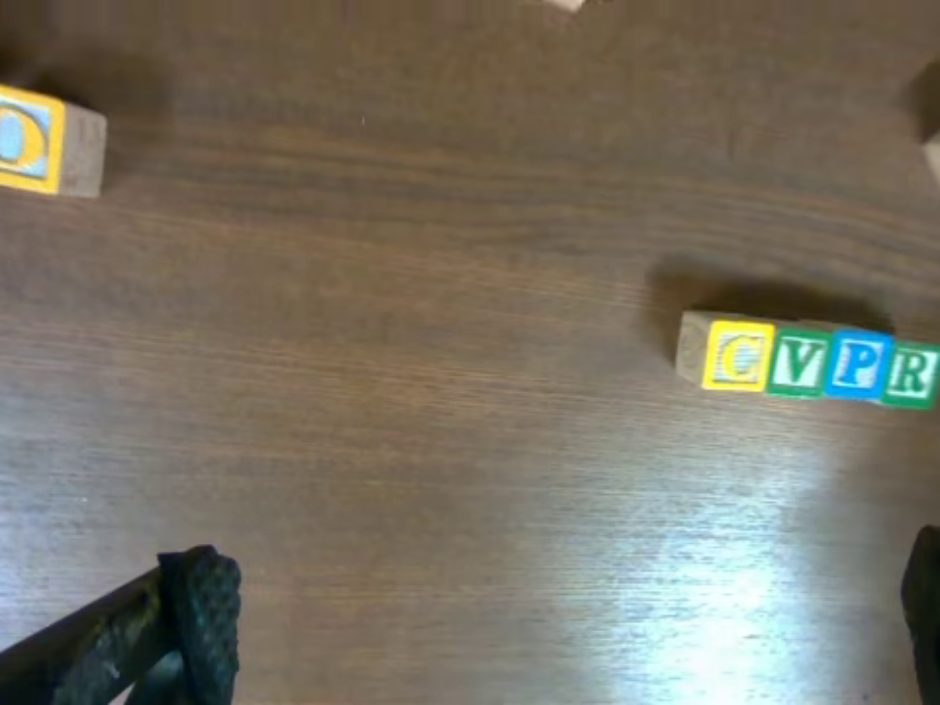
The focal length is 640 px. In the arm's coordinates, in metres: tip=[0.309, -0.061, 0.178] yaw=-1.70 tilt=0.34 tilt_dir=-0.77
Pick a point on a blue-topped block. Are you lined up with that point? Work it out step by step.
Blue-topped block: pixel (860, 355)
Spot straight below the gripper: (457, 353)
Error right in the picture ≈ 0.179 m
Error up in the picture ≈ -0.001 m
Picture right, in the arm's axes = (cos(yaw), sin(yaw)) = (cos(-1.70), sin(-1.70)) = (-0.129, -0.992)
Picture up, in the arm's axes = (-sin(yaw), cos(yaw)) = (0.992, -0.129)
Move = error right × picture right + error up × picture up = 0.179 × (-0.129, -0.992) + (-0.001) × (0.992, -0.129) = (-0.024, -0.177) m
Goal = tip + move = (0.309, -0.061) + (-0.024, -0.177) = (0.285, -0.238) m
Length of the move = √((-0.024)² + (-0.177)²) = 0.179 m
Lined up (within 0.02 m)? 0.179 ≥ 0.02, so no
